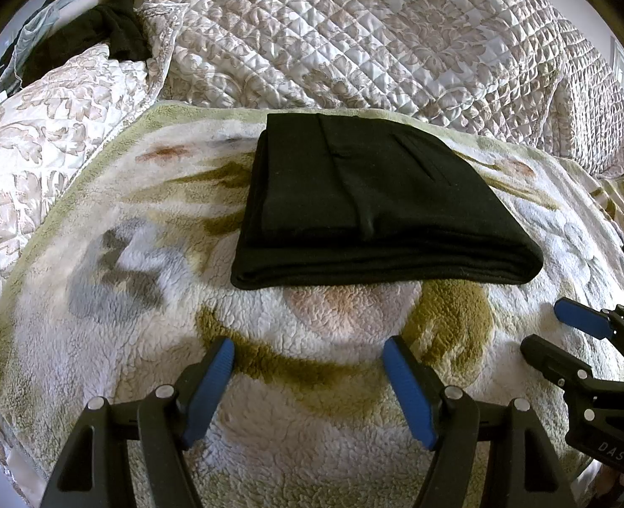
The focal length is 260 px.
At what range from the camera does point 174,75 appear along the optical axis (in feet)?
1.046

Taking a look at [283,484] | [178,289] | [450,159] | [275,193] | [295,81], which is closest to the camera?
[283,484]

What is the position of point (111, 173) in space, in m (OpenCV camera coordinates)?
(-0.204, -0.087, 0.197)

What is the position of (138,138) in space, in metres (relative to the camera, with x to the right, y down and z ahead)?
(-0.219, -0.152, 0.251)

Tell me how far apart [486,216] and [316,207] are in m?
0.111

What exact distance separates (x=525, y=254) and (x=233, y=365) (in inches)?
7.35

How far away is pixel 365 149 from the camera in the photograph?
0.189m

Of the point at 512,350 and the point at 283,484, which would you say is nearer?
the point at 283,484

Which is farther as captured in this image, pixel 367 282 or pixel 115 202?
pixel 115 202

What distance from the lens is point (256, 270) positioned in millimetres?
134

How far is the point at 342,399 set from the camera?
96 millimetres

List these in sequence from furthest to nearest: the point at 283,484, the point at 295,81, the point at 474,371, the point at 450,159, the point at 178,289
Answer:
the point at 295,81
the point at 450,159
the point at 178,289
the point at 474,371
the point at 283,484

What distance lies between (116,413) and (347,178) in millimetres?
171

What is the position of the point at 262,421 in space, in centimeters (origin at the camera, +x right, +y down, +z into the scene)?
(-2.0, 6.6, 8.6)

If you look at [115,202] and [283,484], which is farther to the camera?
[115,202]

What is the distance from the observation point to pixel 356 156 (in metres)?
0.181

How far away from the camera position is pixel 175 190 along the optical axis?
0.621ft

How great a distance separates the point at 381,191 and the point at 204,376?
5.31 inches

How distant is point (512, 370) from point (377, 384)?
0.261 feet

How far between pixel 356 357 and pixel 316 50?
43.3 centimetres

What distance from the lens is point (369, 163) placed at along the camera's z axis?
174mm

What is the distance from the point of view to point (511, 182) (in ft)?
0.848

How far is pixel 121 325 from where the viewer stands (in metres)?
0.104
